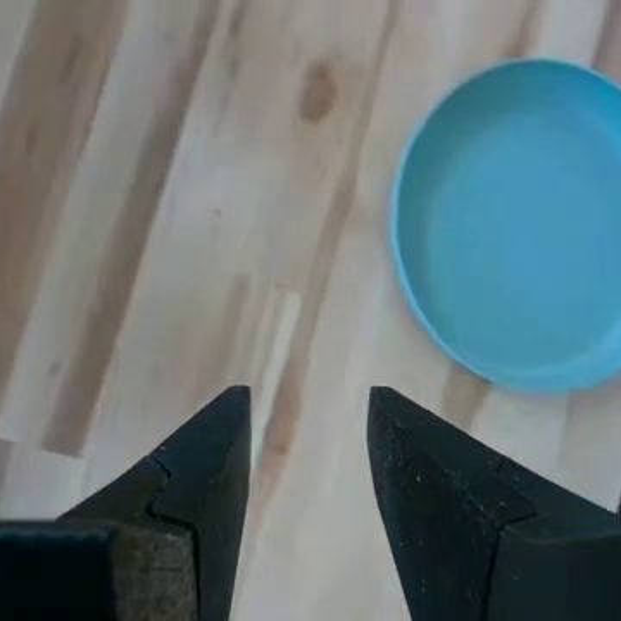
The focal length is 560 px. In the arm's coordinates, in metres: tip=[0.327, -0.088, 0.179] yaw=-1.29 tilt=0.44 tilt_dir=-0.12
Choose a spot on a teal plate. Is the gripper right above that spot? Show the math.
Teal plate: pixel (540, 226)
Where the gripper would land: (222, 371)
Offset right in the image ~ 0.188 m
Offset up in the image ~ 0.084 m
Image right, in the arm's axes = (cos(yaw), sin(yaw)) = (cos(-1.29), sin(-1.29)) = (0.277, -0.961)
Image up, in the arm's axes = (-sin(yaw), cos(yaw)) = (0.961, 0.277)
Move = offset right * image right + offset up * image up = 0.188 * (0.277, -0.961) + 0.084 * (0.961, 0.277) = (0.133, -0.157) m
Target = tip + move = (0.327, -0.088) + (0.133, -0.157) = (0.460, -0.245) m
Distance to move = sqrt(0.133**2 + (-0.157)**2) = 0.206 m
Lined up (within 0.02 m)? 0.206 >= 0.02, so no
